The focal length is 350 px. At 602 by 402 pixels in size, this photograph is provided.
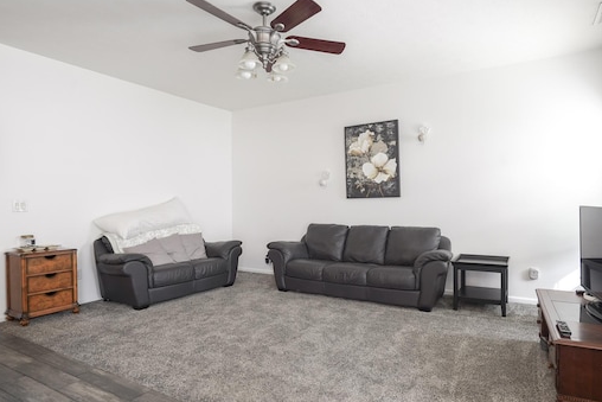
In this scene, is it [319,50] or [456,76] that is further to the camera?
[456,76]

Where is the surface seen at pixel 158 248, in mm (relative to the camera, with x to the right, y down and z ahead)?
(-1811, 613, 4614)

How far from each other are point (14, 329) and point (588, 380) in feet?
15.1

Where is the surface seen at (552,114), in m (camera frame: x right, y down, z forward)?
(2.82, -0.97, 3.71)

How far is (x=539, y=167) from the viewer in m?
3.76

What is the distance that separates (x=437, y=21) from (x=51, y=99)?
4203mm

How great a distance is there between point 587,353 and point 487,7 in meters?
2.61

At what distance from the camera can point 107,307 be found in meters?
4.18

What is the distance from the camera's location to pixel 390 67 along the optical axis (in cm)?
412

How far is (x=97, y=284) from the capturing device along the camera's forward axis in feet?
14.8

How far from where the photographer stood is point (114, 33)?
347 cm

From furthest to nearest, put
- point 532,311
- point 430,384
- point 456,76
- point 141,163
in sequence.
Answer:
point 141,163 → point 456,76 → point 532,311 → point 430,384

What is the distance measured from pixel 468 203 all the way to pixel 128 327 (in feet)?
13.1

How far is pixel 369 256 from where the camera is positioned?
448 cm

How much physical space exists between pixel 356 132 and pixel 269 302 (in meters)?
2.64

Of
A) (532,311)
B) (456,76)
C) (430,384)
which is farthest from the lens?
(456,76)

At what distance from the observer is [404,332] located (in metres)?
3.07

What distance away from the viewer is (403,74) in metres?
4.35

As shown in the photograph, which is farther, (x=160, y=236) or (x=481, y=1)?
(x=160, y=236)

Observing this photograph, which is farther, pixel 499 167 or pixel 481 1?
pixel 499 167

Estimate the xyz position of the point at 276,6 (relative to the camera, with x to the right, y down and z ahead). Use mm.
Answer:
(-182, -1547, 2838)

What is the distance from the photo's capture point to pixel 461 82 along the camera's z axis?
425 cm

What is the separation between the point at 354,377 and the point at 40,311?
3.28m
